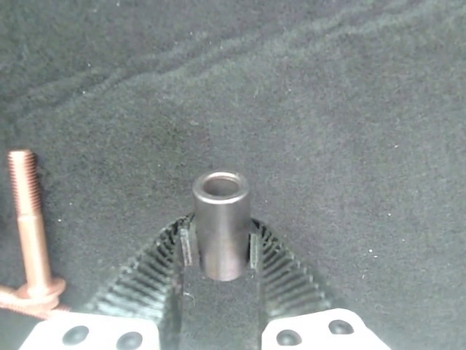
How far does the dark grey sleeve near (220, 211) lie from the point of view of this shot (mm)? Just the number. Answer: 104
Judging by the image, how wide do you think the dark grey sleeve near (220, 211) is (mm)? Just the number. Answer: 20
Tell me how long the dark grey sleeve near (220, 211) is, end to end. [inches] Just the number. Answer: 1.6
